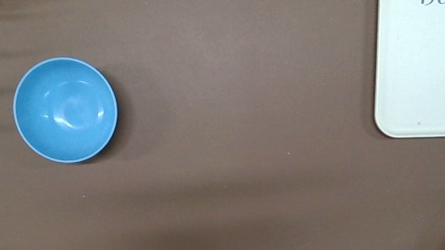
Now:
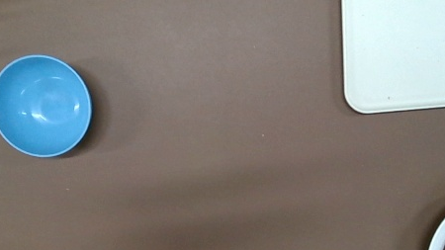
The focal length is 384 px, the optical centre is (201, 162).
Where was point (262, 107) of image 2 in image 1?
[290, 124]
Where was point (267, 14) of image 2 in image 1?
[301, 31]
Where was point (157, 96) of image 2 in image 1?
[184, 107]
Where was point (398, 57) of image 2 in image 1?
[430, 83]
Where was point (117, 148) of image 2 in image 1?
[138, 157]
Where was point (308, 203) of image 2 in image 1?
[330, 225]
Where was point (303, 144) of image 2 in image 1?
[329, 165]
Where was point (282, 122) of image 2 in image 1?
[309, 141]
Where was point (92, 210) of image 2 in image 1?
[108, 220]
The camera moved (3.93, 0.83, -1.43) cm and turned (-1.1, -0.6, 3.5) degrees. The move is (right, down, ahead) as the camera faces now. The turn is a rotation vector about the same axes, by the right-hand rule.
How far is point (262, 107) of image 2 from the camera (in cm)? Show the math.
Same point in image 1: (290, 124)
Lens distortion: small
Without the rotation = (290, 124) rotated by (1.1, 0.6, -3.5) degrees = (292, 111)
Disparity in x = 292 - 262 = 30 px
Pixels from centre = 292 - 201 = 91 px
Depth = (focal length · move right - pixels from centre · move ahead) / disparity = (384 · 3.93 - 91 · (-1.43)) / 30 = (1509.12 - (-130.13)) / 30 = 1639.25 / 30 = 54.6 cm
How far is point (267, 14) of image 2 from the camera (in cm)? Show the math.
Same point in image 1: (301, 31)
Lens distortion: small
Without the rotation = (301, 31) rotated by (1.1, 0.6, -3.5) degrees = (298, 16)
Disparity in x = 298 - 267 = 31 px
Pixels from centre = 298 - 201 = 97 px
Depth = (focal length · move right - pixels from centre · move ahead) / disparity = (384 · 3.93 - 97 · (-1.43)) / 31 = (1509.12 - (-138.71)) / 31 = 1647.83 / 31 = 53.2 cm
